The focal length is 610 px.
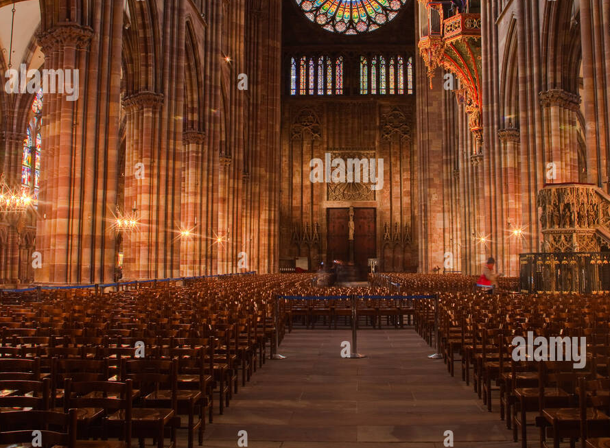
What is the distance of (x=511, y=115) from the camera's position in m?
26.0

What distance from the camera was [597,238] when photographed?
1443cm

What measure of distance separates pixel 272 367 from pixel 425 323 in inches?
167

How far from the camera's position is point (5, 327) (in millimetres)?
7272

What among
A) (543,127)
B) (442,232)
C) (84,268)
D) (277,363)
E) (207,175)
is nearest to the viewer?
(277,363)

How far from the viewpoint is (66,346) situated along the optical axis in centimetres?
571

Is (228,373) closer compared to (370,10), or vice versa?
(228,373)

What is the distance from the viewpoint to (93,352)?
554 centimetres

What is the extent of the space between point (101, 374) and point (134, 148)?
19.8 m

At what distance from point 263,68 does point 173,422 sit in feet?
142

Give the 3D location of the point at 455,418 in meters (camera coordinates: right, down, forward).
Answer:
(1.46, 1.88, 5.83)

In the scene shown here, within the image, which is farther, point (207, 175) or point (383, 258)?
point (383, 258)

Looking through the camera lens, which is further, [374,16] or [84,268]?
[374,16]

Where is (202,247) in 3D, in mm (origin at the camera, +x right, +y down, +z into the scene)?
(-4794, 1085, 29049)

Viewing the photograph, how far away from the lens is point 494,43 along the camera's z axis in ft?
88.4

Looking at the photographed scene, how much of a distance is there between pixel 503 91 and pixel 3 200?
67.9ft

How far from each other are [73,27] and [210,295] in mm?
8744

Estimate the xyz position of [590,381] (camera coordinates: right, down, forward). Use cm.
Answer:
(192, 106, 398)

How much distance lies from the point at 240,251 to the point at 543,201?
25.4m

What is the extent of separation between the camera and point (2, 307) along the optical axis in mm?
10992

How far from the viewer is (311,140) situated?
157 feet

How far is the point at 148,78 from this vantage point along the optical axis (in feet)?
75.2

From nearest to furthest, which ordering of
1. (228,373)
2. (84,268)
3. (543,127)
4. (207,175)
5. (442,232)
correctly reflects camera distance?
(228,373)
(84,268)
(543,127)
(207,175)
(442,232)
